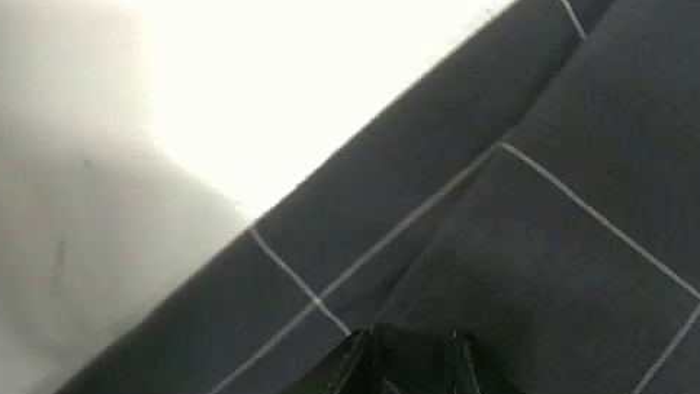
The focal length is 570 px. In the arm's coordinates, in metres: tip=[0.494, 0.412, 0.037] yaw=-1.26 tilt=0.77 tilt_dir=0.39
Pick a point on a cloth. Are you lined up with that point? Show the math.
Cloth: at (683, 175)
Going straight down, the gripper lands at: (414, 341)
Offset right in the picture ≈ 0.069 m
Offset up in the picture ≈ 0.045 m
Picture right, in the arm's axes = (cos(yaw), sin(yaw)) = (cos(-1.26), sin(-1.26)) = (0.306, -0.952)
Picture up, in the arm's axes = (-sin(yaw), cos(yaw)) = (0.952, 0.306)
Move = offset right × picture right + offset up × picture up = 0.069 × (0.306, -0.952) + 0.045 × (0.952, 0.306) = (0.064, -0.052) m
Goal = tip + move = (0.494, 0.412) + (0.064, -0.052) = (0.558, 0.360) m
Distance to move = √(0.064² + (-0.052)²) = 0.082 m
Lined up (within 0.02 m)? 0.082 ≥ 0.02, so no
